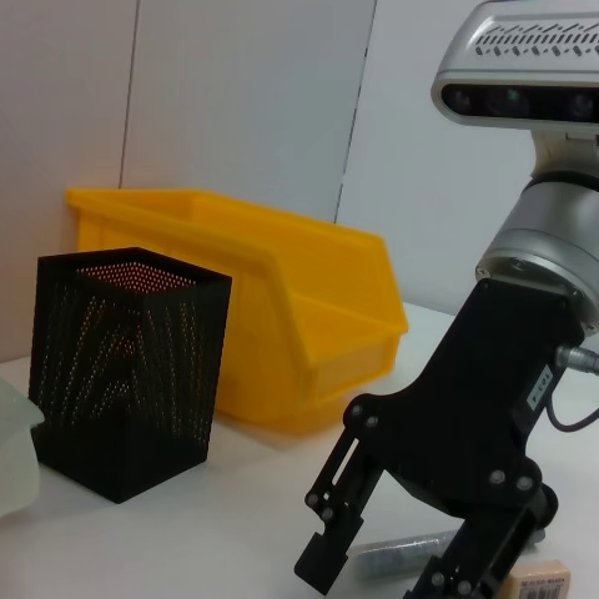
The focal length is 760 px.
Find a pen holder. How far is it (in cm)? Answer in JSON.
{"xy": [131, 323], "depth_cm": 35.3}
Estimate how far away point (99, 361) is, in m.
0.369
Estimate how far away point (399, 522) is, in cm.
40.7
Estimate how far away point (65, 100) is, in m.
0.518
